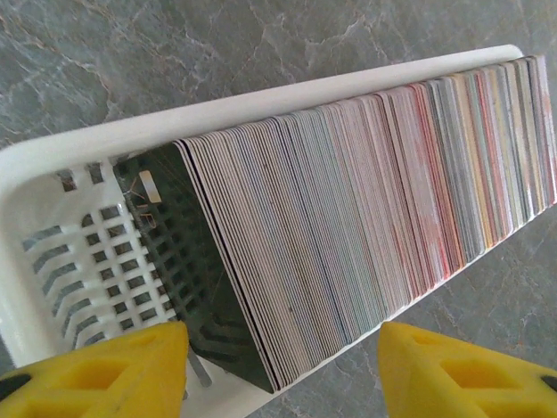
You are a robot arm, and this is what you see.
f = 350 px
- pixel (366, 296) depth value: 0.13 meters.
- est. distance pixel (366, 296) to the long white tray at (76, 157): 0.10 meters.
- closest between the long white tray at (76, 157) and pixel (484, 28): The long white tray at (76, 157).
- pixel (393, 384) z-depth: 0.08 meters.
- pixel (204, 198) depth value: 0.10 meters.
